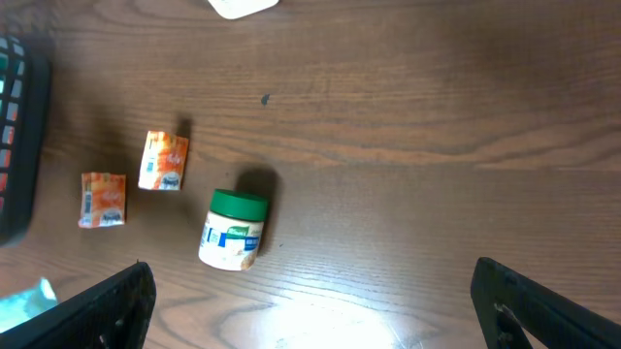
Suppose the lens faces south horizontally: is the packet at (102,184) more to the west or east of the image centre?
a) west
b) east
b) east
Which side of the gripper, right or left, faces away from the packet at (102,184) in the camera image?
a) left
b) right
b) right
